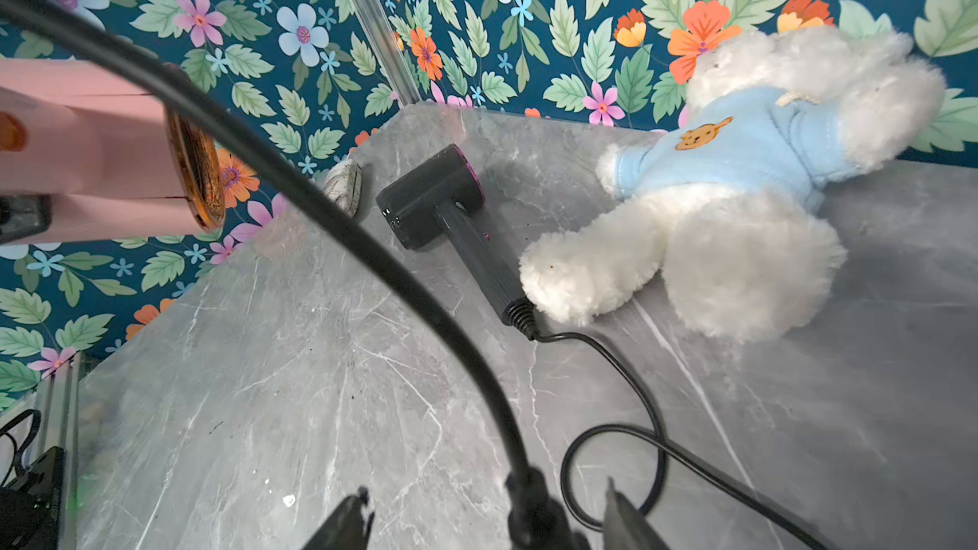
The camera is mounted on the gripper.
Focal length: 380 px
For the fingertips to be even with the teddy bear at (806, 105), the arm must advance 218 millimetres.
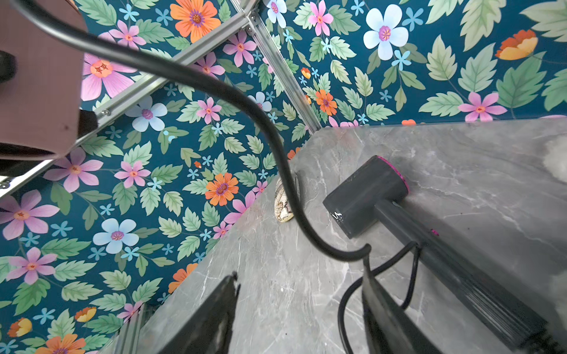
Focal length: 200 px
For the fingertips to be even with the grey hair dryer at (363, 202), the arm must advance 177 millimetres.
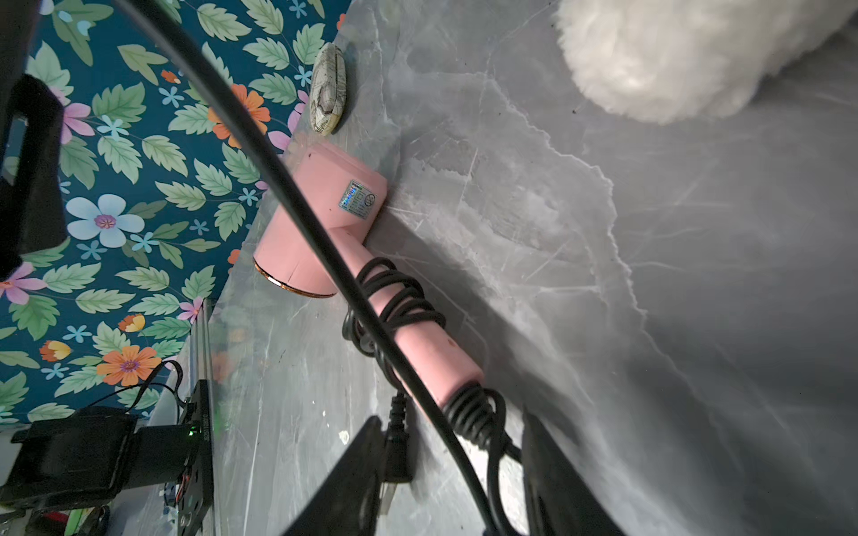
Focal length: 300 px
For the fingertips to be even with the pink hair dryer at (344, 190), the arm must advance 174 millimetres.
